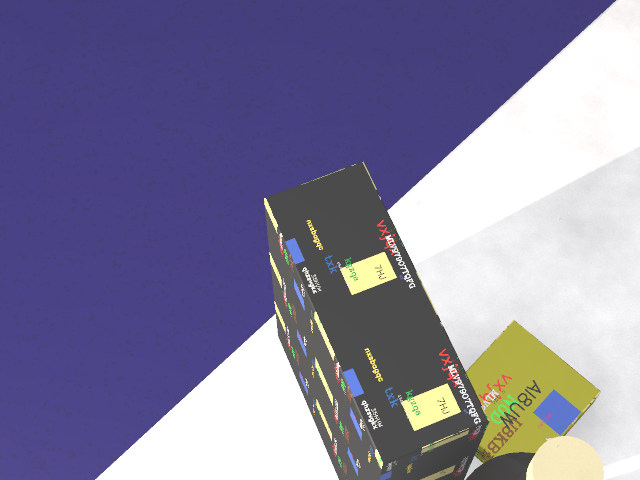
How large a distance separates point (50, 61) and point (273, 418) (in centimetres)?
103.6

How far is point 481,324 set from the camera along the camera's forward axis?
2.824 ft

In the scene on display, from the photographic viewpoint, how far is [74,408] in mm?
1523

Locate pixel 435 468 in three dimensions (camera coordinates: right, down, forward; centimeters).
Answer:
(6.2, 12.2, 65.6)

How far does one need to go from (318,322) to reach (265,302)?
0.953 m

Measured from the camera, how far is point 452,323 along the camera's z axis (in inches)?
33.90

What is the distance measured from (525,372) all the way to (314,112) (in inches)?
36.70

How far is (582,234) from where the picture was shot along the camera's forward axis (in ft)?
2.917

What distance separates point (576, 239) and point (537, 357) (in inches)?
4.39

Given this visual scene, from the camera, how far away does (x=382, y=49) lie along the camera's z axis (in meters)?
1.740

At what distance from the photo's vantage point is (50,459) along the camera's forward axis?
58.93 inches

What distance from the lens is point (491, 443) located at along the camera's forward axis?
0.796 m

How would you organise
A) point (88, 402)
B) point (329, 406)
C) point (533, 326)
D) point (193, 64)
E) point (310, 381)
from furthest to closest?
1. point (193, 64)
2. point (88, 402)
3. point (533, 326)
4. point (310, 381)
5. point (329, 406)

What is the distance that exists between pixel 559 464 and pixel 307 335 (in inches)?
8.42

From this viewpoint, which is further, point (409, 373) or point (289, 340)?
point (289, 340)

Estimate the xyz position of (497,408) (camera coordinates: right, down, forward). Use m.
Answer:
(0.117, 0.111, 0.806)

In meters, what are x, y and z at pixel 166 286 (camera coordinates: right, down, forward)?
(-0.199, 0.060, 1.591)

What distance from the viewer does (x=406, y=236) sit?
88.9 cm

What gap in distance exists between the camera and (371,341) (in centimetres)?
62.4

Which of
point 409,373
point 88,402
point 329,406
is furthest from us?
point 88,402

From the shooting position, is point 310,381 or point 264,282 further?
point 264,282

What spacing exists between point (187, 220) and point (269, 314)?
174mm

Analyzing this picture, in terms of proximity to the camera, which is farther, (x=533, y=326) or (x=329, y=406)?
(x=533, y=326)
